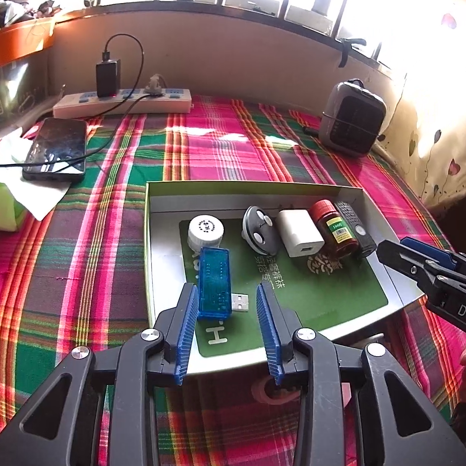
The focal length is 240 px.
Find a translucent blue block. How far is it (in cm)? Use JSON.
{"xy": [214, 275], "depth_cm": 15.7}
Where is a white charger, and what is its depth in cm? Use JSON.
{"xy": [301, 237], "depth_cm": 19.1}
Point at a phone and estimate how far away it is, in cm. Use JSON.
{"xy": [61, 138], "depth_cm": 23.3}
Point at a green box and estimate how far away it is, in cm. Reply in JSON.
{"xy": [335, 297], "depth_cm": 18.0}
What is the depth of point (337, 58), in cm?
41.2
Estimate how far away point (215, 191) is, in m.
0.20
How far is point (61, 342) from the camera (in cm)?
11.6
